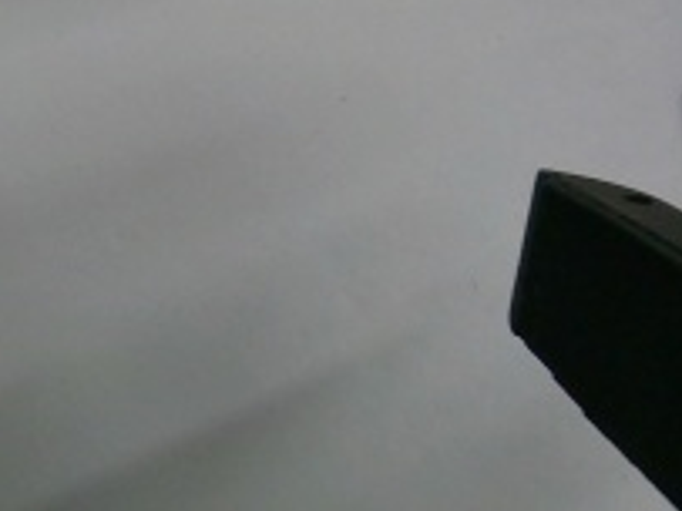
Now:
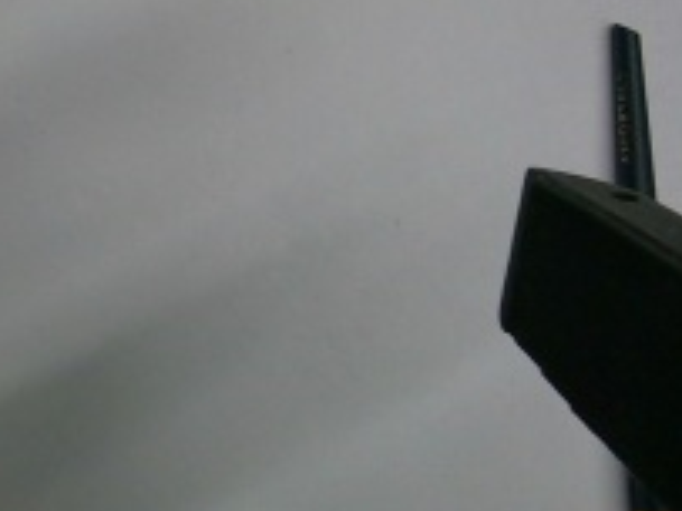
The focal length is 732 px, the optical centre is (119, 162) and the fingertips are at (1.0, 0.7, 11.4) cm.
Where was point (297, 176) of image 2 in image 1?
[356, 227]
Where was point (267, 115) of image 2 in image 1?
[320, 162]
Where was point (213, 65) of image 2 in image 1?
[260, 109]
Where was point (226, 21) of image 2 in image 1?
[274, 67]
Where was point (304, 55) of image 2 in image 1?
[358, 103]
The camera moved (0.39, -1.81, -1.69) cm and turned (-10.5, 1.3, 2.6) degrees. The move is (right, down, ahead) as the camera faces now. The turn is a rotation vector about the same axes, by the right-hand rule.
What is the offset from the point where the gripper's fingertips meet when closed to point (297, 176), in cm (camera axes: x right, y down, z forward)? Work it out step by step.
Same point in image 1: (356, 227)
Lens distortion: small
Corrected for the turn = (356, 227) rotated by (10.5, -1.3, -2.6) degrees = (338, 82)
Parallax in y = 82 - 176 = -94 px
Pixels from centre = 82 - 162 = -80 px
Depth = (focal length * move down - pixels from centre * move ahead) / parallax = (732 * (-1.81) - (-80) * (-1.69)) / (-94) = (-1324.92 - 135.2) / (-94) = -1460.12 / (-94) = 15.5 cm
Right of the camera = (x - centre x) * depth / focal length = (297 - 119) * 15.5 / 732 = 3.8 cm
Down from the camera = (y - centre y) * depth / focal length = (176 - 162) * 15.5 / 732 = 0.3 cm
Offset = (right, down, depth) - fingertips = (3.8, 0.3, 15.5) - (1.0, 0.7, 11.4) = (2.8, -0.4, 4.1) cm
If I closed now, would that point be between the fingertips? no
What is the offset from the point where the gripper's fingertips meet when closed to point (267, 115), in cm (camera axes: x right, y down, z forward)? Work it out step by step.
Same point in image 1: (320, 162)
Lens distortion: small
Corrected for the turn = (320, 162) rotated by (10.5, -1.3, -2.6) degrees = (302, 18)
Parallax in y = 18 - 115 = -97 px
Pixels from centre = 18 - 162 = -144 px
Depth = (focal length * move down - pixels from centre * move ahead) / parallax = (732 * (-1.81) - (-144) * (-1.69)) / (-97) = (-1324.92 - 243.36) / (-97) = -1568.28 / (-97) = 16.2 cm
Right of the camera = (x - centre x) * depth / focal length = (267 - 119) * 16.2 / 732 = 3.3 cm
Down from the camera = (y - centre y) * depth / focal length = (115 - 162) * 16.2 / 732 = -1.0 cm
Offset = (right, down, depth) - fingertips = (3.3, -1.0, 16.2) - (1.0, 0.7, 11.4) = (2.3, -1.7, 4.8) cm
If I closed now, would that point be between the fingertips? no
